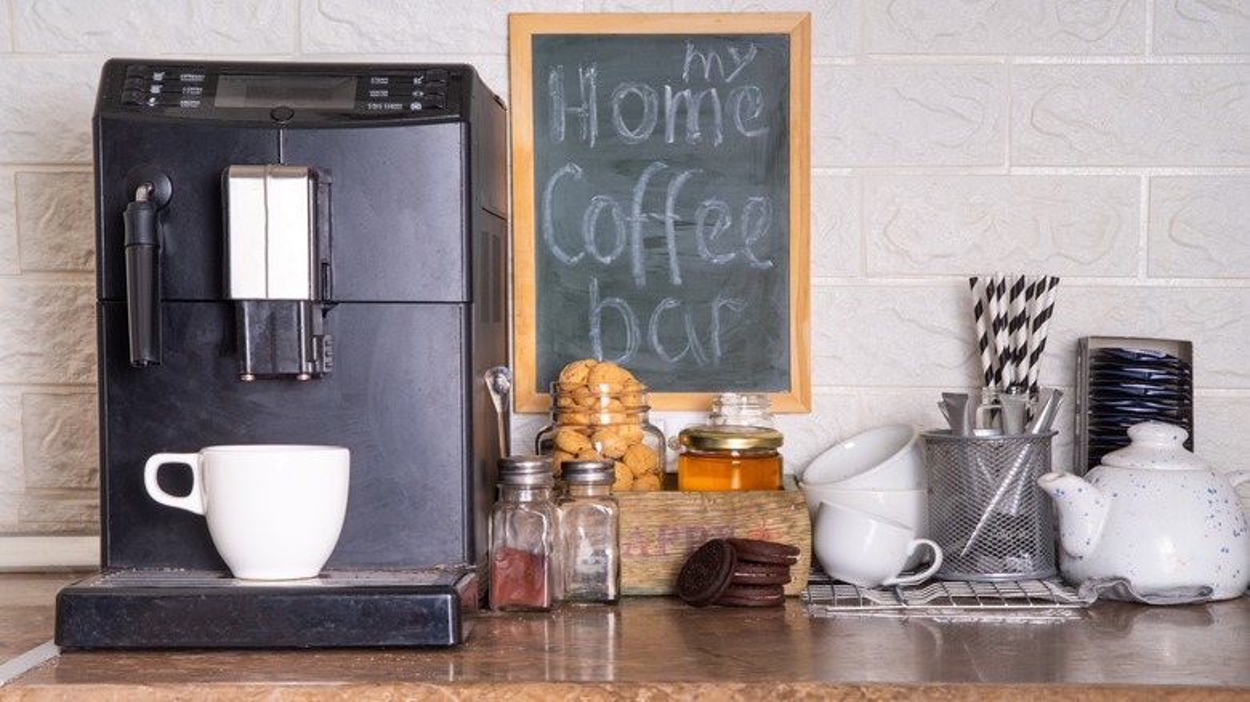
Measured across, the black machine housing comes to 0.231 m.
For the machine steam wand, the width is 0.018 m.
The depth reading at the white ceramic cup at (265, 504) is 1.081 m.
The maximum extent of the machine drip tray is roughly 0.221 m.
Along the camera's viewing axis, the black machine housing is 1.140 m out.
